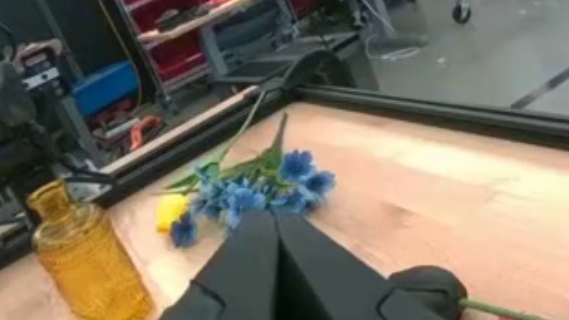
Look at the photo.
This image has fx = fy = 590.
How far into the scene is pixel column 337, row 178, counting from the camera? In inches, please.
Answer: 22.7in
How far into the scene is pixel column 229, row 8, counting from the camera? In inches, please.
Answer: 123.1in
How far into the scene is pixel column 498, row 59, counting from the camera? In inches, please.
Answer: 119.3in
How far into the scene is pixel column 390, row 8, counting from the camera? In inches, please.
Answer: 188.6in
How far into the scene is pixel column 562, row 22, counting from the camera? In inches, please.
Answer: 123.4in
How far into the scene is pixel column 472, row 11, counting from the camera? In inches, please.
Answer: 154.1in
